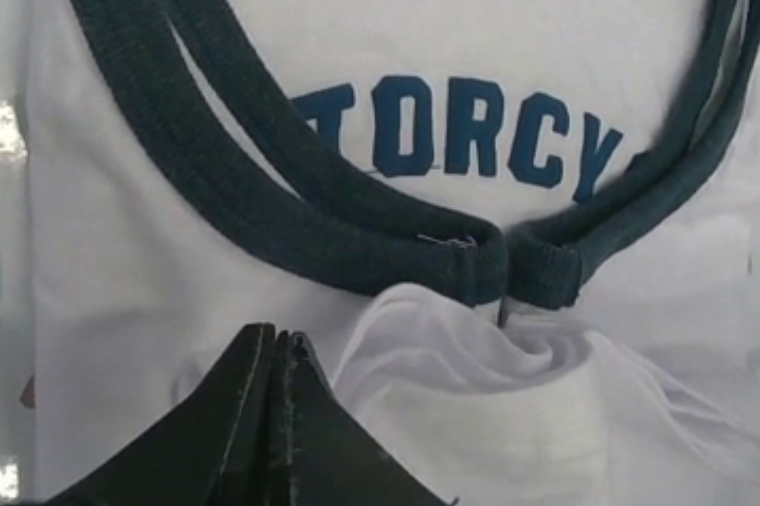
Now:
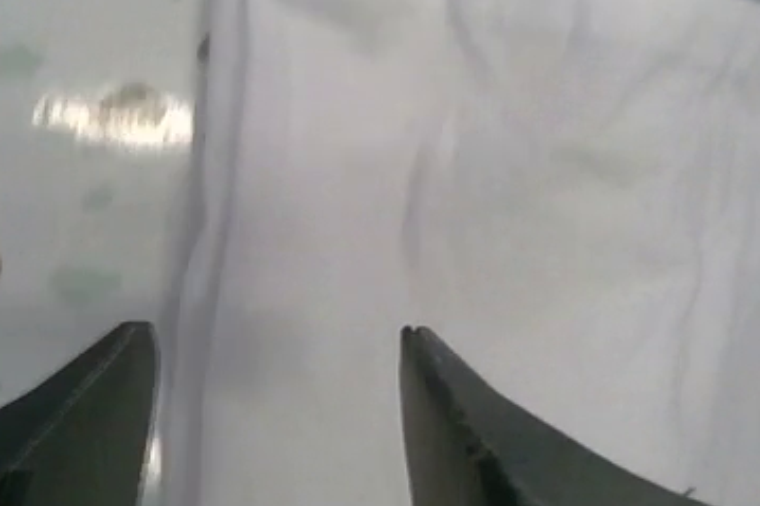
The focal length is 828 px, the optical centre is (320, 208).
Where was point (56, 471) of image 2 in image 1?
on the gripper
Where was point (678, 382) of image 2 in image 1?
out of view
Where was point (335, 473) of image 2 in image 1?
out of view
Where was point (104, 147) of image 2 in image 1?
out of view
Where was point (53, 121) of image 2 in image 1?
out of view
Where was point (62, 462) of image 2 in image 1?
on the gripper
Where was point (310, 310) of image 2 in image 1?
out of view
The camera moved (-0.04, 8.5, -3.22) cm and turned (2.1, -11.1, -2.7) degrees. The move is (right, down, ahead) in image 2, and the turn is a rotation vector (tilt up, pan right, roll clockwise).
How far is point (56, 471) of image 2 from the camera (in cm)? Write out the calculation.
Match in image 1: it moves with the camera, so can't triangulate
Depth by eye ≈ 9.0 cm
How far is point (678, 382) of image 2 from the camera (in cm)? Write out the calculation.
Match in image 1: out of view, so can't triangulate
Depth by eye ≈ 26.9 cm
